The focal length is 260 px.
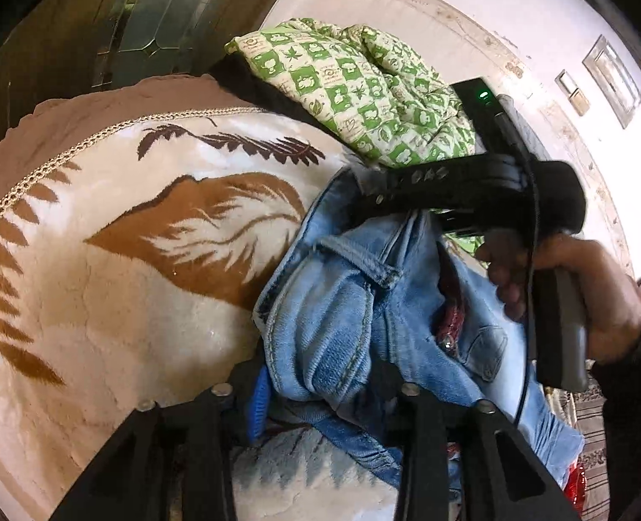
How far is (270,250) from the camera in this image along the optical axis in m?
0.155

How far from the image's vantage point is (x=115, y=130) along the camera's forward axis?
5.82 inches

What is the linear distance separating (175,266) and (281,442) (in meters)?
0.102

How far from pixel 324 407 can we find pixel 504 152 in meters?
0.170

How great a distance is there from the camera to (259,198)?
6.68 inches

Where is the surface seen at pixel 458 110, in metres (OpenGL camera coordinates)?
(0.308, 0.337, -0.448)

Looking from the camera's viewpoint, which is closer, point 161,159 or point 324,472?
point 324,472

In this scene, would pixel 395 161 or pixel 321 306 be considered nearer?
pixel 321 306

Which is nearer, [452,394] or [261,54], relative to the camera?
[452,394]

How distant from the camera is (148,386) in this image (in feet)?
0.267

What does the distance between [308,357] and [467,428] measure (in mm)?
66

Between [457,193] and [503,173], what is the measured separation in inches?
1.17

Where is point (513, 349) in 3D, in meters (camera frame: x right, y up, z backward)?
(0.198, -0.087, -0.199)

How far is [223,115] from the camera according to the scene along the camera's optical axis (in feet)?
0.863

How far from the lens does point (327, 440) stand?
0.356 feet

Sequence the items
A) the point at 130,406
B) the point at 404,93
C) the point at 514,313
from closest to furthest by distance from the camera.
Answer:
the point at 130,406 < the point at 514,313 < the point at 404,93

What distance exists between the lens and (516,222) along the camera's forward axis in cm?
11.1

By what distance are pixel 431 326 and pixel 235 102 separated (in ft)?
1.182

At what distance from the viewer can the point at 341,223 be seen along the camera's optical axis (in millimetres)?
175

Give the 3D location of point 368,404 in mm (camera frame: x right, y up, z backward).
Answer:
(19, -55, -89)

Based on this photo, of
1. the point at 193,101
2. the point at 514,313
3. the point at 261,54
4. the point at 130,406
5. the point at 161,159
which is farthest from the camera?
the point at 261,54

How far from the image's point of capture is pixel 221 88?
1.017 feet

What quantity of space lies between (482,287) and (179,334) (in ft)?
0.895
